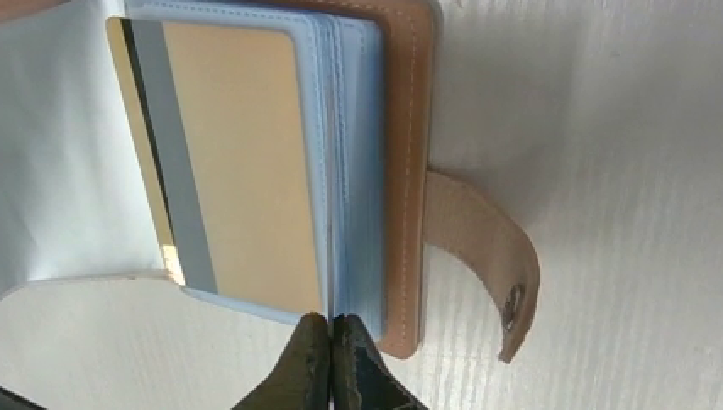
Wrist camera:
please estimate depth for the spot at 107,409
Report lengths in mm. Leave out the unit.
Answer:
333
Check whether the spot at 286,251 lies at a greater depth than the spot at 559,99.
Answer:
Yes.
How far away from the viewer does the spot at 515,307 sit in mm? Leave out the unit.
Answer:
168
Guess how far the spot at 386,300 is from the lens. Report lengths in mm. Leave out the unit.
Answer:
205
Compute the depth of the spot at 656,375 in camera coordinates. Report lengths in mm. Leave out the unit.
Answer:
180
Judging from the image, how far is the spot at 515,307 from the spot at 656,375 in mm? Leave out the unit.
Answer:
43
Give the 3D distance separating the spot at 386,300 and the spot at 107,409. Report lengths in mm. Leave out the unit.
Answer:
192
